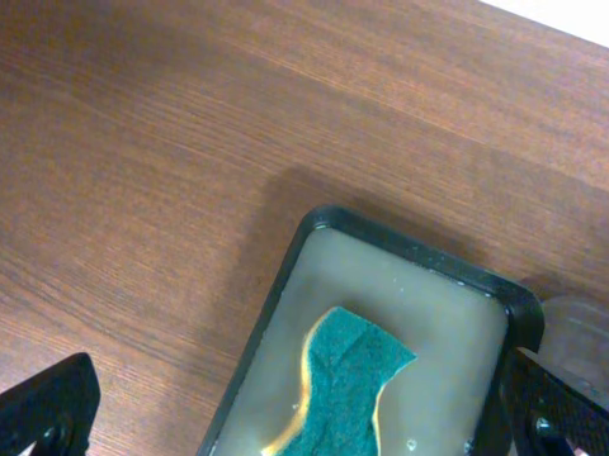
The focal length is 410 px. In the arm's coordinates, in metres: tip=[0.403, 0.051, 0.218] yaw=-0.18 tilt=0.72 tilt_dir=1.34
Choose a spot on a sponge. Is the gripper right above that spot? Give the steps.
Sponge: at (348, 373)
Going straight down, the gripper lands at: (286, 349)
Error right in the image ≈ 0.042 m
Error up in the image ≈ -0.014 m
Image right, in the arm's axes = (cos(yaw), sin(yaw)) = (cos(-0.18), sin(-0.18)) = (0.984, -0.179)
Image up, in the arm's axes = (-sin(yaw), cos(yaw)) = (0.179, 0.984)
Move = error right * image right + error up * image up = 0.042 * (0.984, -0.179) + (-0.014) * (0.179, 0.984) = (0.039, -0.021) m
New position = tip + move = (0.403, 0.051) + (0.039, -0.021) = (0.442, 0.030) m
Distance to move = sqrt(0.039^2 + (-0.021)^2) = 0.044 m
Lined up (within 0.02 m)? 0.044 >= 0.02, so no
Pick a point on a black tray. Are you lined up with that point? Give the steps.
Black tray: at (405, 247)
Going straight down, the gripper lands at: (286, 349)
Error right in the image ≈ 0.090 m
Error up in the image ≈ 0.078 m
Image right, in the arm's axes = (cos(yaw), sin(yaw)) = (cos(-0.18), sin(-0.18)) = (0.984, -0.179)
Image up, in the arm's axes = (-sin(yaw), cos(yaw)) = (0.179, 0.984)
Move = error right * image right + error up * image up = 0.090 * (0.984, -0.179) + 0.078 * (0.179, 0.984) = (0.103, 0.061) m
New position = tip + move = (0.403, 0.051) + (0.103, 0.061) = (0.506, 0.112) m
Distance to move = sqrt(0.103^2 + 0.061^2) = 0.120 m
Lined up (within 0.02 m)? 0.120 >= 0.02, so no
